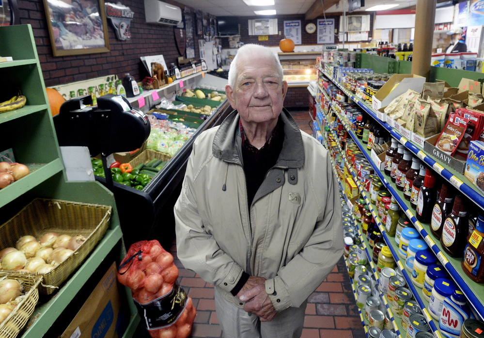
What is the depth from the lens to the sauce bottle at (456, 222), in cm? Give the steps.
Opposite edges: (462, 197), (450, 255)
Actual size across the view ≈ 27.6 cm
Apparent size = √((462 - 450)² + (255 - 197)²) = 59 px
Focal length ≈ 320 px
Depth = focal length × actual size / apparent size = 320 × 27.6 / 59 = 149.7 cm
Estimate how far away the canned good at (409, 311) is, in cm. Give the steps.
Opposite edges: (419, 306), (402, 326)
Actual size across the view ≈ 17.3 cm
Apparent size = √((419 - 402)² + (326 - 306)²) = 26 px
Depth = focal length × actual size / apparent size = 320 × 17.3 / 26 = 212.9 cm
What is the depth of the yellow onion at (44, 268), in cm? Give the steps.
Opposite edges: (36, 271), (54, 265)
Actual size across the view ≈ 11.2 cm
Apparent size = √((54 - 36)² + (271 - 265)²) = 19 px
Depth = focal length × actual size / apparent size = 320 × 11.2 / 19 = 188.6 cm
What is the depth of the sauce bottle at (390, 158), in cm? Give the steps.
Opposite edges: (395, 139), (385, 173)
Actual size across the view ≈ 27.5 cm
Apparent size = √((395 - 385)² + (173 - 139)²) = 35 px
Depth = focal length × actual size / apparent size = 320 × 27.5 / 35 = 251.4 cm
